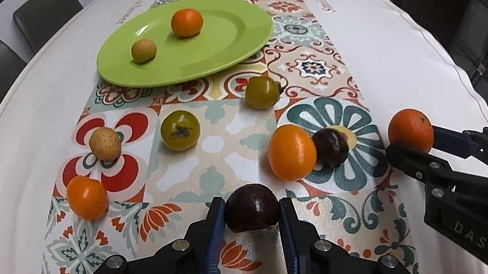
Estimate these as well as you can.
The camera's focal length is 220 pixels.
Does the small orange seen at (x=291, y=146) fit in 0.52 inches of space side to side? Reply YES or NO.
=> NO.
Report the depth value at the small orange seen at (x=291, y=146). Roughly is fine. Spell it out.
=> Five inches.
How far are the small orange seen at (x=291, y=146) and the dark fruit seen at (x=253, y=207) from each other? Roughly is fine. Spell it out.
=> Two inches.
